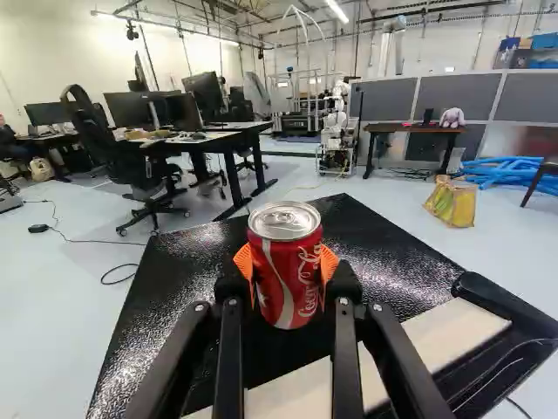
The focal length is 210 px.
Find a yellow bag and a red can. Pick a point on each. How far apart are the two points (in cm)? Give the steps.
Yellow bag: pixel (453, 202), depth ≈ 175.1 cm
Red can: pixel (284, 271), depth ≈ 15.9 cm
Offset in the image plane ≈ 143.4 cm
Depth offset = 175.1 - 15.9 = 159.2 cm
Total distance = sqrt(offset in the image plane^2 + depth offset^2) = sqrt(143.4^2 + 159.2^2) = 214.3 cm
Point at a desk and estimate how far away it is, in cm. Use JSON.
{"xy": [409, 130], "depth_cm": 244.1}
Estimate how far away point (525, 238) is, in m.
1.59
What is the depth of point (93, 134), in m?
1.43
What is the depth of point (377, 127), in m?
2.73
